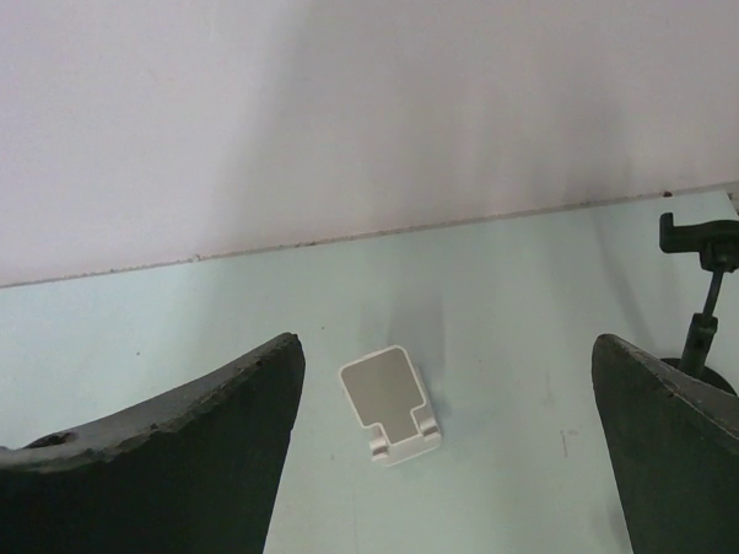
right of the claw: the black clamp holder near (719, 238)? Return a boolean.
True

